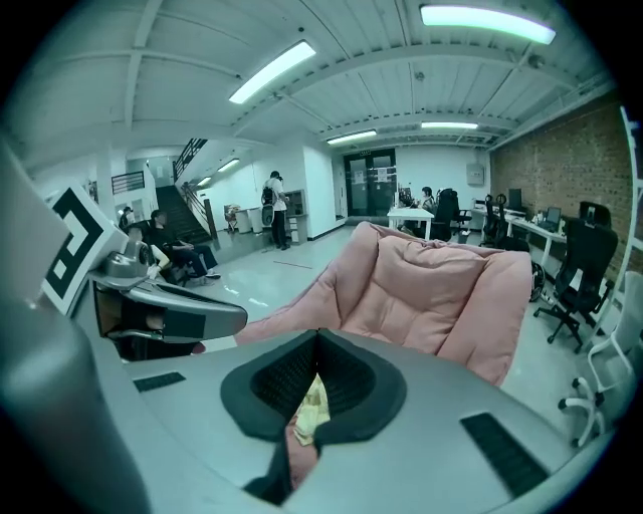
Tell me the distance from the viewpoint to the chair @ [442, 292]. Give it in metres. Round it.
0.4 metres
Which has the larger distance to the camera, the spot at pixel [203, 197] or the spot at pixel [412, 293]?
the spot at pixel [203, 197]
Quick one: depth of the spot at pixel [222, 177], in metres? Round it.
4.5 metres
